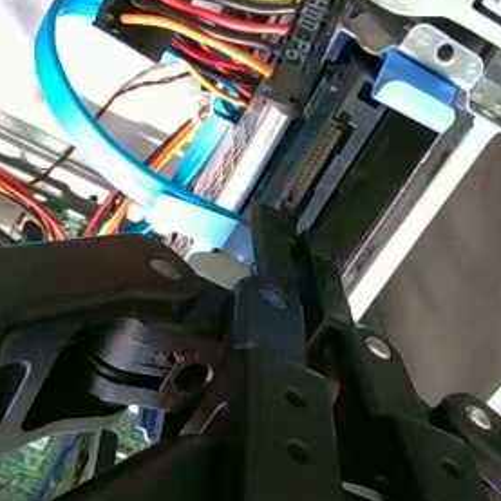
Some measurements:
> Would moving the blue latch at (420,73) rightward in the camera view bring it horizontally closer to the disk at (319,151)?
no
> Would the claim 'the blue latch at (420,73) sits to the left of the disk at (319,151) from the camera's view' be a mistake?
yes
